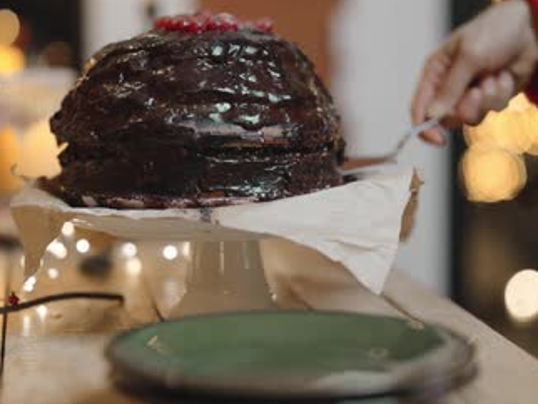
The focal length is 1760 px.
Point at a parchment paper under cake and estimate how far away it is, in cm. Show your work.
Pixel: (296, 221)
Edges: (15, 221), (410, 221)
Apparent size = 410 − 15 = 395 px
True size ≈ 27.3 cm
Depth = focal length × true size ÷ apparent size = 1760 × 27.3 ÷ 395 = 121.6 cm
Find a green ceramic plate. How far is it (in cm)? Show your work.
Pixel: (288, 358)
Edges: (107, 354), (472, 354)
Apparent size = 472 − 107 = 365 px
True size ≈ 21.6 cm
Depth = focal length × true size ÷ apparent size = 1760 × 21.6 ÷ 365 = 104.2 cm
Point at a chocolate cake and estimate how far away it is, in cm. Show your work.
Pixel: (197, 121)
Edges: (54, 131), (334, 111)
Apparent size = √((334 − 54)² + (131 − 111)²) = 281 px
True size ≈ 20.1 cm
Depth = focal length × true size ÷ apparent size = 1760 × 20.1 ÷ 281 = 125.9 cm
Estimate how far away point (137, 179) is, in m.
1.243
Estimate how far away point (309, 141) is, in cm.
126.7
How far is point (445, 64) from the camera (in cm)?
148.5
